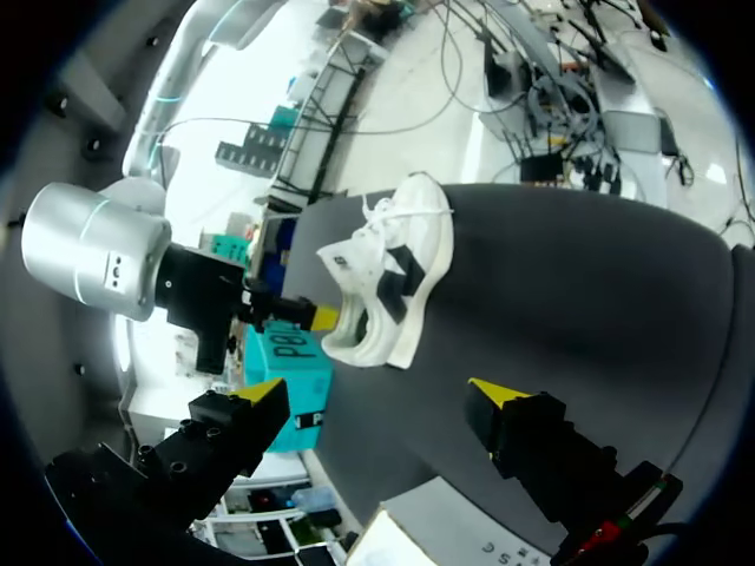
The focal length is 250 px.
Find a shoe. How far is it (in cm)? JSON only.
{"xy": [386, 270], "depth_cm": 31.2}
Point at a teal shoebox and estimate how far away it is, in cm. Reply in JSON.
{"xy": [287, 353], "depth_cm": 54.3}
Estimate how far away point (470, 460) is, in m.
0.24
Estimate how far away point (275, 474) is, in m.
2.21
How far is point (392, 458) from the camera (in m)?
0.35
